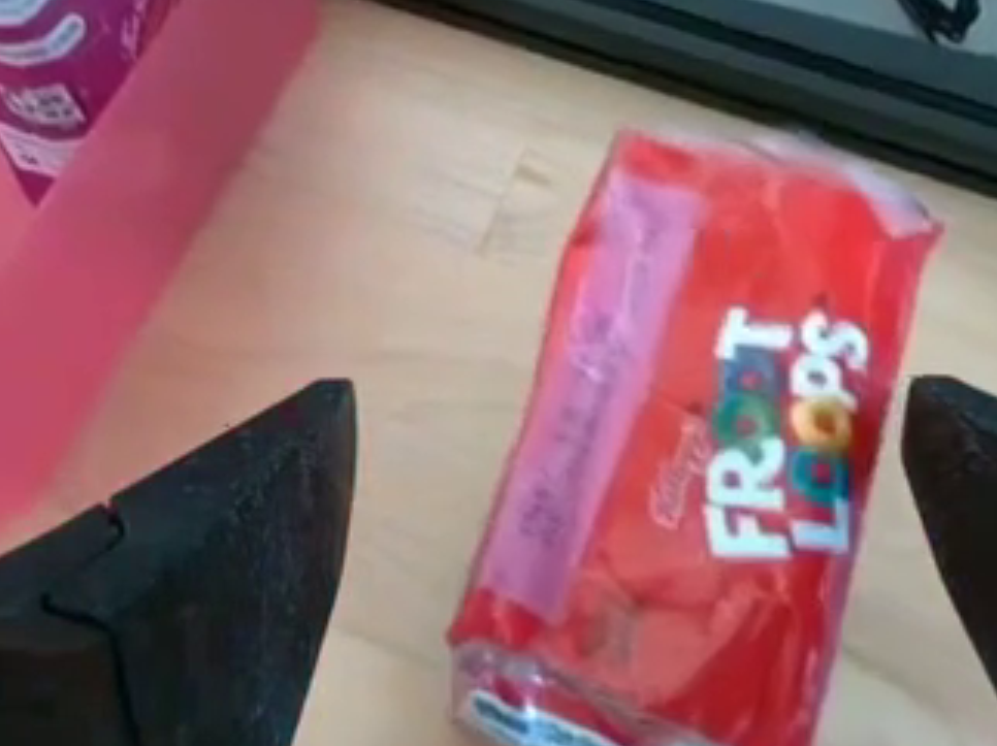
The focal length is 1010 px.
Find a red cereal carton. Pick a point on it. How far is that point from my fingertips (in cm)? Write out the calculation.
Where the fingertips would meet: pixel (628, 420), depth ≈ 10.9 cm
Red cereal carton: pixel (645, 623), depth ≈ 10.4 cm
Forward = object depth − fingertip depth = 10.4 − 10.9 = -0.5 cm
Right of the fingertips ≈ 0.1 cm
Down from the fingertips ≈ 2.0 cm
Distance = √(forward² + right² + down²) = √((-0.5)² + 0.1² + 2.0²) = 2.1 cm
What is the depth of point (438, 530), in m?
0.22
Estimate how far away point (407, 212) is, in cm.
25.9
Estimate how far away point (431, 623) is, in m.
0.21
